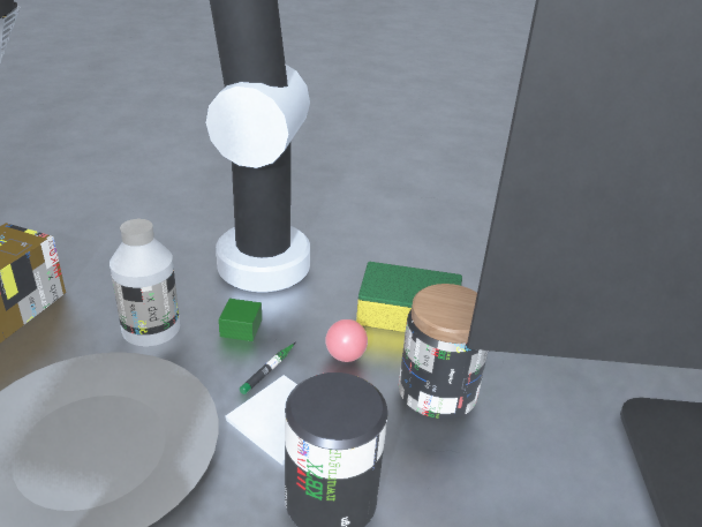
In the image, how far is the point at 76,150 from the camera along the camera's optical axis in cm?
104.5

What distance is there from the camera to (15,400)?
1.903 feet

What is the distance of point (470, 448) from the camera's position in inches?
22.89

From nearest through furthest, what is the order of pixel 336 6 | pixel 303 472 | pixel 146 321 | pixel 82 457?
pixel 303 472 < pixel 82 457 < pixel 146 321 < pixel 336 6

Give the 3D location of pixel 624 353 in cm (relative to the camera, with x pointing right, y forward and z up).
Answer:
(20.6, 49.3, -6.8)

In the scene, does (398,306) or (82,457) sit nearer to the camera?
(82,457)

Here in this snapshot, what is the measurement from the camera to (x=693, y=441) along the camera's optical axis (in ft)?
1.935

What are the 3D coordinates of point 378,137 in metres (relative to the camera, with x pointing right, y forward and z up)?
(0.049, 1.155, 0.223)

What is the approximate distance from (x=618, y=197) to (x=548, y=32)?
120 millimetres

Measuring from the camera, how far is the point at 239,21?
0.608 m

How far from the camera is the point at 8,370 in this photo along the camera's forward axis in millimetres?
628

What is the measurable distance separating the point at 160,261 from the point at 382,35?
129.1 centimetres

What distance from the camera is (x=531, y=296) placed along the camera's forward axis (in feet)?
1.543

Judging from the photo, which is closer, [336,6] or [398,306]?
[398,306]

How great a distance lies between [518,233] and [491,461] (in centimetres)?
23.2

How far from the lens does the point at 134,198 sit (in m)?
0.923

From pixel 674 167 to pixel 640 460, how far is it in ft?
0.941

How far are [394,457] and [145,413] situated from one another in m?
0.227

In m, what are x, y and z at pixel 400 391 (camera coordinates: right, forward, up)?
(0.047, 0.622, -0.122)

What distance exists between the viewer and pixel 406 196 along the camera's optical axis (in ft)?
3.196

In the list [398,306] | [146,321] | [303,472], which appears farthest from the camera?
[398,306]

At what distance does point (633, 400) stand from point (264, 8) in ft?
1.683
